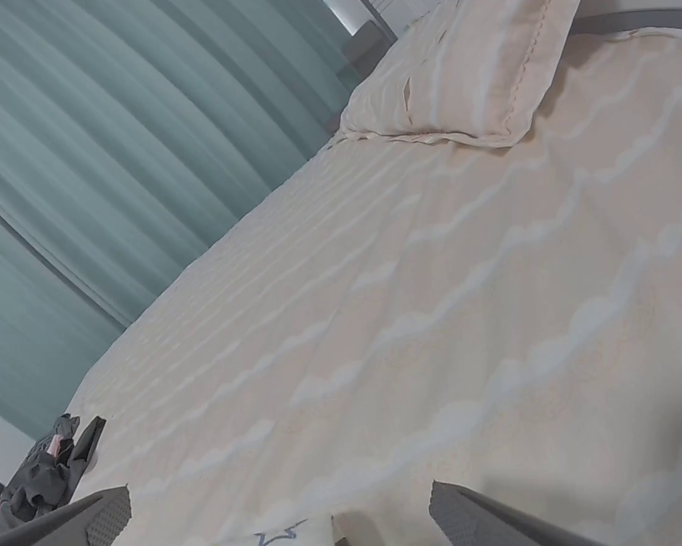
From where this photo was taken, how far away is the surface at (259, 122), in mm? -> 1319 mm
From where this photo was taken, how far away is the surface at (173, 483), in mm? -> 215 mm
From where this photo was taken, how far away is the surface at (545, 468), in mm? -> 102 mm
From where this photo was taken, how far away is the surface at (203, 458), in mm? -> 222 mm
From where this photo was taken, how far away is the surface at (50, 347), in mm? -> 1337 mm
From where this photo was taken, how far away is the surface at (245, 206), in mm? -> 1419 mm
